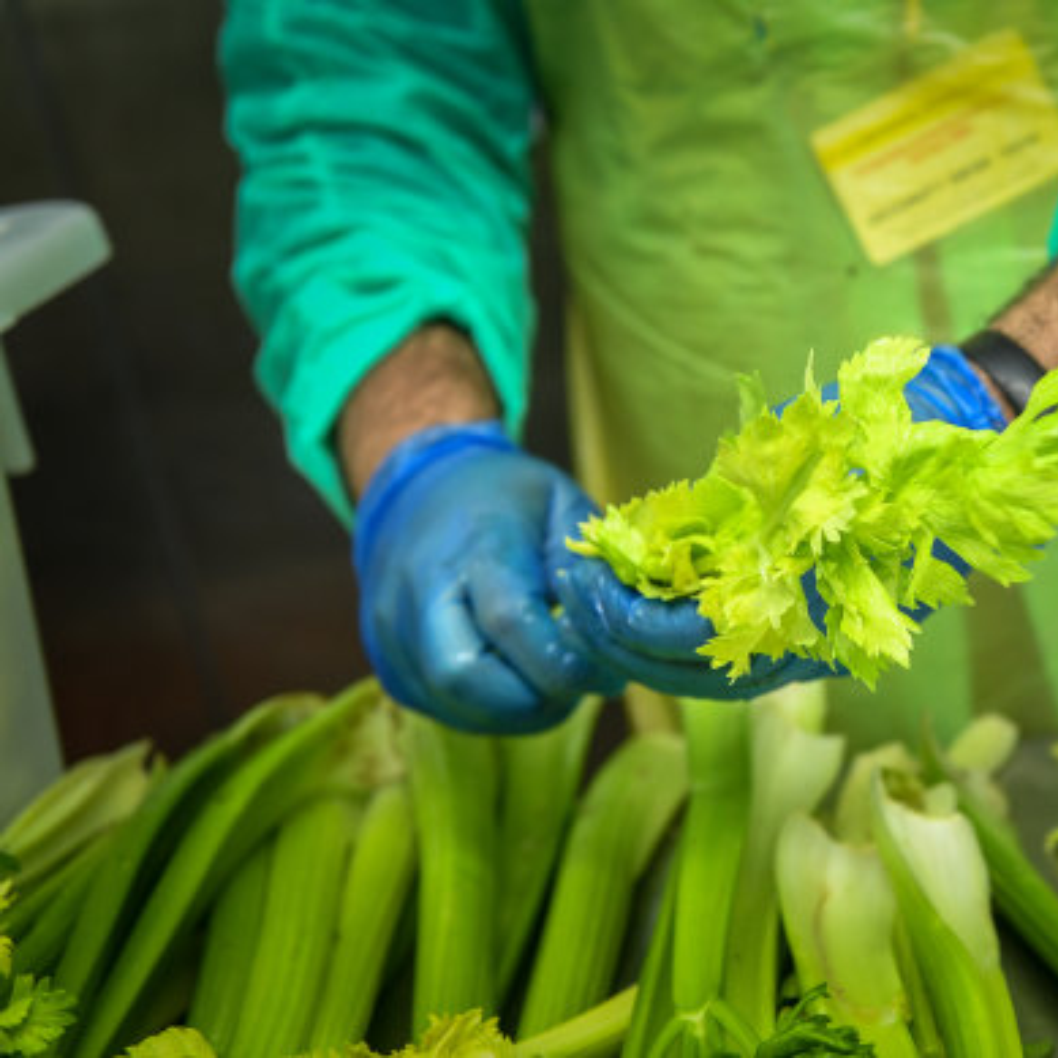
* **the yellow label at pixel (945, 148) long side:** 0.096 metres
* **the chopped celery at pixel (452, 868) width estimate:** 0.029 metres
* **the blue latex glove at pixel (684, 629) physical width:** 0.094 metres
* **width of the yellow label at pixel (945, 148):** 0.062 metres
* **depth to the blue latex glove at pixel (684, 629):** 0.886 metres
